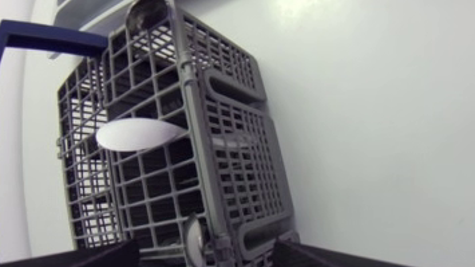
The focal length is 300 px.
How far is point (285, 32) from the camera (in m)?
0.25
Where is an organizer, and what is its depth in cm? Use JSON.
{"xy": [171, 74], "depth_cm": 17.6}
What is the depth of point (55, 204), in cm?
49.2
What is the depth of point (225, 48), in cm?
21.9
